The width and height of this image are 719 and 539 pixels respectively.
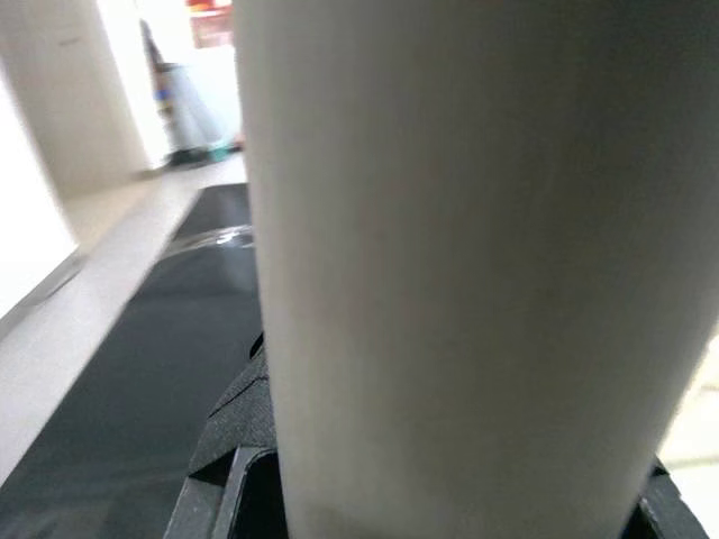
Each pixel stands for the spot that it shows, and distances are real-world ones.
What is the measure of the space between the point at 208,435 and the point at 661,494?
0.211 feet

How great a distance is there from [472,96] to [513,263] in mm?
16

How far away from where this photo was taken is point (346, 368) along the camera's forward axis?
0.052 m

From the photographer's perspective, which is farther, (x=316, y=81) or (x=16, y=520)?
(x=16, y=520)

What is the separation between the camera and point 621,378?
0.049 m

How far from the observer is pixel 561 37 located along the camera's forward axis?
0.035 m

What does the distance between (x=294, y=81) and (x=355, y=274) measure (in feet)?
0.064

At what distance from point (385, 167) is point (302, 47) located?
0.043ft

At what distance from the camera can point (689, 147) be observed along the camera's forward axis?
0.130 feet

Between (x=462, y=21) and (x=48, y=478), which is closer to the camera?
(x=462, y=21)

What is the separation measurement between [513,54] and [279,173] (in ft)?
0.080

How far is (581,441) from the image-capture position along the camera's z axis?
0.172 ft

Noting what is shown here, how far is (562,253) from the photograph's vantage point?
42 mm

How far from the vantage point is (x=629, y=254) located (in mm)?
43

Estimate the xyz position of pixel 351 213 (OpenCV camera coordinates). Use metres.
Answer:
(-0.001, -0.005, 0.044)

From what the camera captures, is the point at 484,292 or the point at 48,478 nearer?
the point at 484,292

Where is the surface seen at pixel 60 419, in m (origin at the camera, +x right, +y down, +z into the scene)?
(-0.211, 0.107, 0.313)

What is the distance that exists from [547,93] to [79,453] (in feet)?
1.127

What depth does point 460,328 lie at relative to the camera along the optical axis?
0.150ft

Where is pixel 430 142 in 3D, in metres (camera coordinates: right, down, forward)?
(0.006, -0.011, 0.039)

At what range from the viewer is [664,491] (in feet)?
0.206
